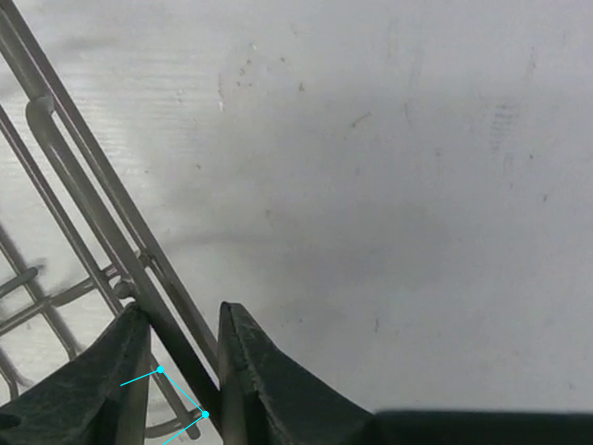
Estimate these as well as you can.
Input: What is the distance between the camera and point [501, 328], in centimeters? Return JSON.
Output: {"result_cm": 24}
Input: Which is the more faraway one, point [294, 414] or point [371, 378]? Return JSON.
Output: {"result": "point [371, 378]"}
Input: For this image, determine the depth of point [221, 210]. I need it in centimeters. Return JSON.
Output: {"result_cm": 22}
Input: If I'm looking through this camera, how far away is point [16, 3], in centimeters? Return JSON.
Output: {"result_cm": 20}
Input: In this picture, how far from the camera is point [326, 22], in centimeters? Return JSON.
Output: {"result_cm": 21}
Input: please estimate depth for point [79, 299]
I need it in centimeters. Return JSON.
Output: {"result_cm": 21}
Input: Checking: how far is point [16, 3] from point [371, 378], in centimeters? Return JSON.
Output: {"result_cm": 20}
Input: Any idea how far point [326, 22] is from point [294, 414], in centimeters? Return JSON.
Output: {"result_cm": 17}
